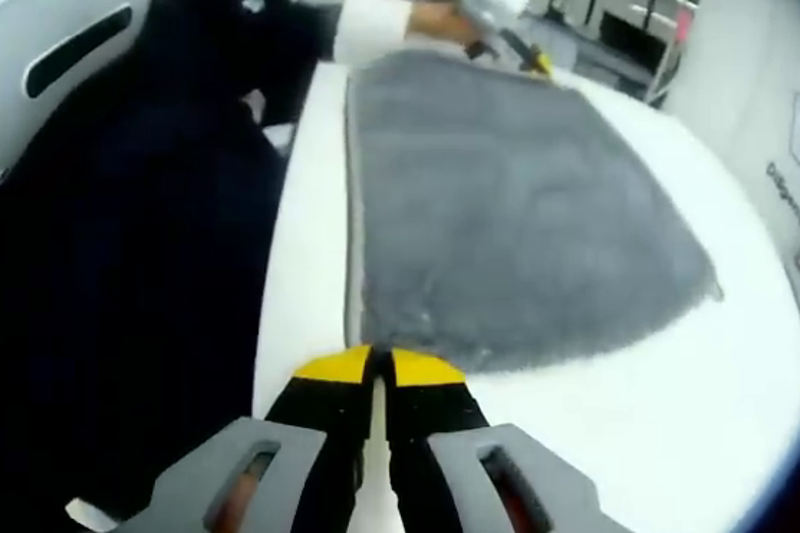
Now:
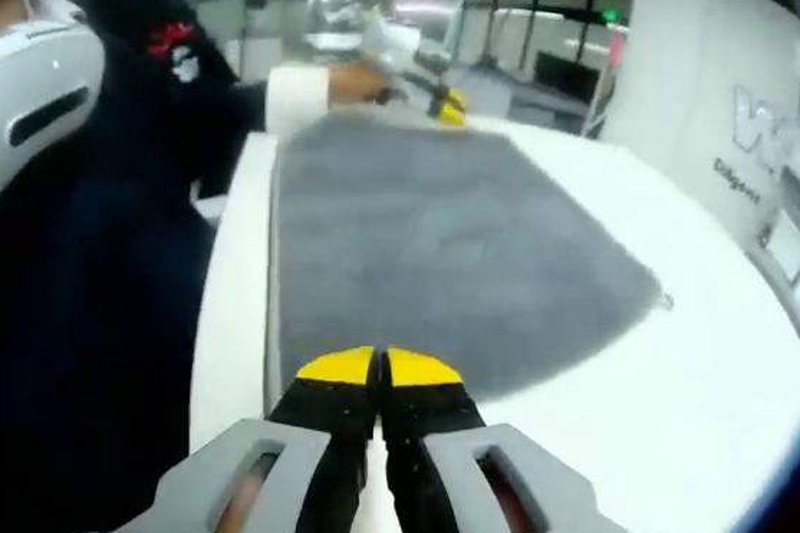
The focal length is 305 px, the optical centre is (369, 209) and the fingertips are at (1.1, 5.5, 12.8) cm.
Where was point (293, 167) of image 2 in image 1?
[370, 100]
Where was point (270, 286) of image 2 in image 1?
[352, 227]
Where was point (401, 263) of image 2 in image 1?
[486, 210]
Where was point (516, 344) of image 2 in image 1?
[585, 311]
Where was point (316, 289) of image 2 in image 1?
[402, 231]
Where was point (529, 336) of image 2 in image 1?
[600, 304]
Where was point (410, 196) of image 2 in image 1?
[490, 141]
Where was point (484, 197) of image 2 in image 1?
[563, 151]
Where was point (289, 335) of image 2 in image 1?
[373, 286]
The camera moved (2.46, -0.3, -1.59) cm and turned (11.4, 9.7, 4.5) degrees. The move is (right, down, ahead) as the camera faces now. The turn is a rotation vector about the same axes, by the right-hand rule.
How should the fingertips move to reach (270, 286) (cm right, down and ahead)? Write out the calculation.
Match in image 1: (352, 227)
Lens distortion: too large to triangulate
Depth by eye ≈ 18.3 cm
Right of the camera ≈ -6.3 cm
Down from the camera ≈ 4.9 cm
From the fingertips = (right, down, depth) − fingertips = (-6.3, 4.9, 18.3) − (1.1, 5.5, 12.8) = (-7.4, -0.6, 5.5) cm
Between the fingers? no
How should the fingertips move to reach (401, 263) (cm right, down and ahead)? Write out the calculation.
Match in image 1: (486, 210)
Lens distortion: too large to triangulate
Depth by eye ≈ 20.1 cm
Right of the camera = (x − centre x) × depth / focal length = (401 − 369) × 20.1 / 305 = 2.1 cm
Down from the camera = (y − centre y) × depth / focal length = (263 − 209) × 20.1 / 305 = 3.6 cm
From the fingertips = (right, down, depth) − fingertips = (2.1, 3.6, 20.1) − (1.1, 5.5, 12.8) = (1.0, -1.9, 7.3) cm
Between the fingers? no
